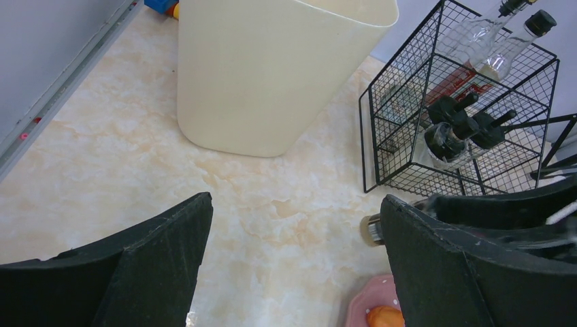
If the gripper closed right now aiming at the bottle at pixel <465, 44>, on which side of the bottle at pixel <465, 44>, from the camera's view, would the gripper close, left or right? Left
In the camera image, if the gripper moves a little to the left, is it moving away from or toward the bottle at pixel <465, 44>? Away from
